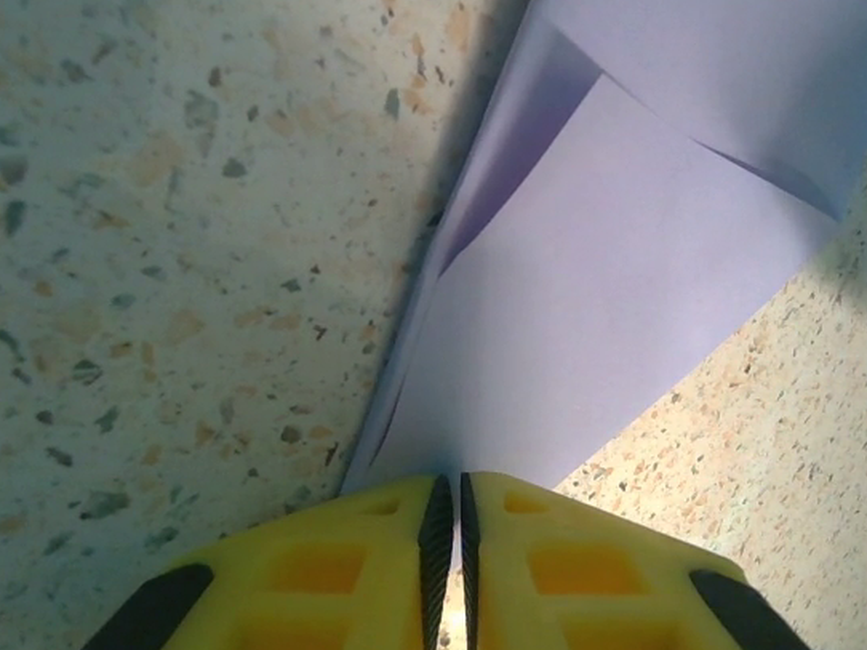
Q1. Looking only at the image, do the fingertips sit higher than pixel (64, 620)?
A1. Yes.

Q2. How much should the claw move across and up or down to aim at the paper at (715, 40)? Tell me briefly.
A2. Correction is 4.1 cm right and 6.1 cm up.

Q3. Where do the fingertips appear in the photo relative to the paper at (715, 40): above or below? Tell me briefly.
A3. The fingertips appear below the paper at (715, 40) in the photo.

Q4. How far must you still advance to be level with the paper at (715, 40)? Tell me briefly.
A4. 3.6 cm from the fingertips.

